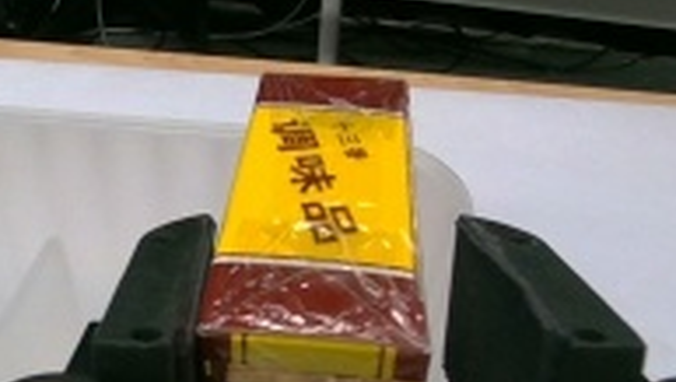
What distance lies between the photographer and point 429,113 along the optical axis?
14.68 inches

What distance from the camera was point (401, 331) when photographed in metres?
0.074

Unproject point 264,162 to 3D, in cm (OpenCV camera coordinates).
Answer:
(-0.9, -0.3, 9.5)

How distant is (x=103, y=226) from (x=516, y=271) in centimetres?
12.5

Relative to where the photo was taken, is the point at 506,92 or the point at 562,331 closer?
the point at 562,331

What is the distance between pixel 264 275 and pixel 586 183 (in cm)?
27.6

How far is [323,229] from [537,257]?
25 millimetres

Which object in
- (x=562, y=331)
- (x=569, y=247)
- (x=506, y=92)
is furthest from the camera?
(x=506, y=92)

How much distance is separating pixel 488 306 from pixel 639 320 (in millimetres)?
197

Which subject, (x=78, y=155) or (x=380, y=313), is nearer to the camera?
(x=380, y=313)

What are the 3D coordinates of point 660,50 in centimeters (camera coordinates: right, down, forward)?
(74.9, -32.3, 188.7)

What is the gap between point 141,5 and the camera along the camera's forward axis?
184.3cm

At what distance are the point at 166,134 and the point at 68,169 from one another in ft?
0.087

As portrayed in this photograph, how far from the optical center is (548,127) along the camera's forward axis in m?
0.368

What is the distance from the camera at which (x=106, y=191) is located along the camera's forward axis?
18.0 centimetres

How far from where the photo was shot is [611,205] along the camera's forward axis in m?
0.320

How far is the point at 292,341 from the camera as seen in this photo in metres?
0.073

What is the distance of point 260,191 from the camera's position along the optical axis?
0.090 m

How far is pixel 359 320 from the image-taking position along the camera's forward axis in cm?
7.5

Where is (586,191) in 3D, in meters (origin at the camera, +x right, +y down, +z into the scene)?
(0.102, 0.001, 0.327)

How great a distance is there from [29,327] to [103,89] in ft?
0.754

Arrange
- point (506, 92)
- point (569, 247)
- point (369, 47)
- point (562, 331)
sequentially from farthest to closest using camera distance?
point (369, 47) → point (506, 92) → point (569, 247) → point (562, 331)

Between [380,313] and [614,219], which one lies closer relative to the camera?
[380,313]
